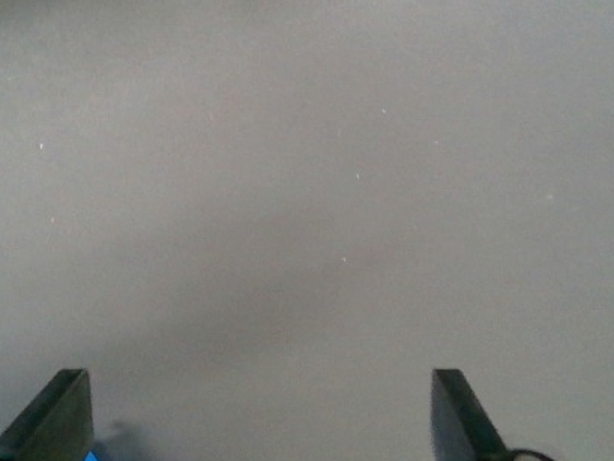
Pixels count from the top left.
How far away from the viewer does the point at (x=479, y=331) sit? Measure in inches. around 22.1 inches
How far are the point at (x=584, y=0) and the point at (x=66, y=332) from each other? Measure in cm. around 55.3 centimetres
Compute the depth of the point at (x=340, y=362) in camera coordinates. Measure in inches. around 22.6 inches
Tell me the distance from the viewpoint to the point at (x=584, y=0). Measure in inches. around 18.4 inches
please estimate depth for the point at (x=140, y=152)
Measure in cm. around 51.0 centimetres
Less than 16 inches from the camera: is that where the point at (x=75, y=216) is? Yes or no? no
